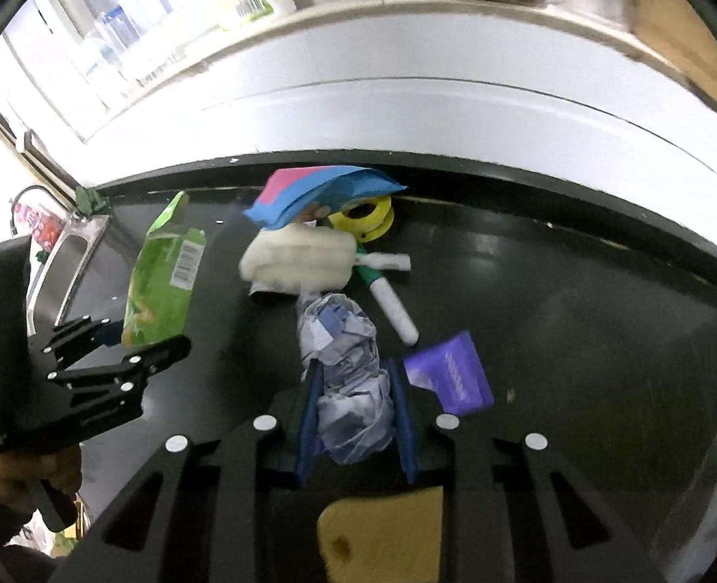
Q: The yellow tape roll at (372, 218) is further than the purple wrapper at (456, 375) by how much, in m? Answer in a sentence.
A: Compared with the purple wrapper at (456, 375), the yellow tape roll at (372, 218) is farther from the lens by 0.052 m.
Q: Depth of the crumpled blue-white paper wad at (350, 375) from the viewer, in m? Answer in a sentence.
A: The crumpled blue-white paper wad at (350, 375) has a depth from the camera of 0.113 m.
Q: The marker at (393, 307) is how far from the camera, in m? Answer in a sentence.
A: Looking through the camera, the marker at (393, 307) is about 0.204 m away.
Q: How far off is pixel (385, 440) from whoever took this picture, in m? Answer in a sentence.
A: Looking through the camera, pixel (385, 440) is about 0.102 m away.
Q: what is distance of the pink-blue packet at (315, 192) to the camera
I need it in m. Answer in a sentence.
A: Relative to the camera, the pink-blue packet at (315, 192) sits at a depth of 0.174 m.
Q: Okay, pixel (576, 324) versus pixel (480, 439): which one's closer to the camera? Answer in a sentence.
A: Between pixel (480, 439) and pixel (576, 324), the nearer to the camera turns out to be pixel (480, 439).
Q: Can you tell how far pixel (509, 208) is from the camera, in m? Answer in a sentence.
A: The depth of pixel (509, 208) is 0.212 m.
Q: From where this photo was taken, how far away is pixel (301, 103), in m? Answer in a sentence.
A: The image puts pixel (301, 103) at a depth of 0.207 m.
